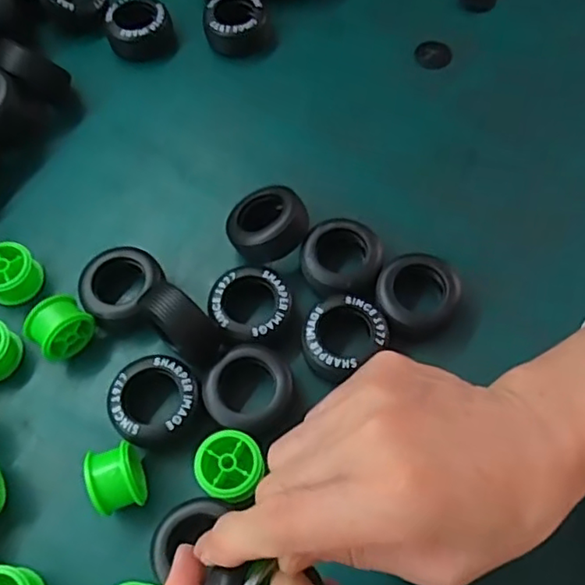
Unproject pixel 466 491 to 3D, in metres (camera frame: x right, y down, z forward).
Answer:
(0.058, 0.067, 0.204)

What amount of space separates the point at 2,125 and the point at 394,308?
29.2 centimetres

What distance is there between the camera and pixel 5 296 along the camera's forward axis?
1.257 feet

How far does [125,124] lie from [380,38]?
0.669 feet

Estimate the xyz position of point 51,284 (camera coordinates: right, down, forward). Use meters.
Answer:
(-0.155, -0.005, 0.402)

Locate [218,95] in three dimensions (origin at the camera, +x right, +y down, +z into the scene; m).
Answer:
(-0.054, -0.144, 0.457)

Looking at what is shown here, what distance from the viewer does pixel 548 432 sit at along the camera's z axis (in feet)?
0.768

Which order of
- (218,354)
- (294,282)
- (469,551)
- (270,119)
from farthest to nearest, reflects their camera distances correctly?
(270,119), (294,282), (218,354), (469,551)

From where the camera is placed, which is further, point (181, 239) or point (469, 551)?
point (181, 239)

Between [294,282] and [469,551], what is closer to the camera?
[469,551]

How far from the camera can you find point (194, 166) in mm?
429

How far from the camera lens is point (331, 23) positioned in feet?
1.578

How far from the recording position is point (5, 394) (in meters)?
0.368

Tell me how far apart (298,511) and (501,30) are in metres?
0.424

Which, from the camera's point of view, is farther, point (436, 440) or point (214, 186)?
point (214, 186)

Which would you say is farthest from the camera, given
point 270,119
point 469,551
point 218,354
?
point 270,119

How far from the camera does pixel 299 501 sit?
213 millimetres

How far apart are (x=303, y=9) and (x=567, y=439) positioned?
1.271ft

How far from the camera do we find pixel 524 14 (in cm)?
49.3

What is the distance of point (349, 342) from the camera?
1.213 feet

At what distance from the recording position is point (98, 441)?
1.132 ft

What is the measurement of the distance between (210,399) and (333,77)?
270 mm

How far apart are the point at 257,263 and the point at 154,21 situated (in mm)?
224
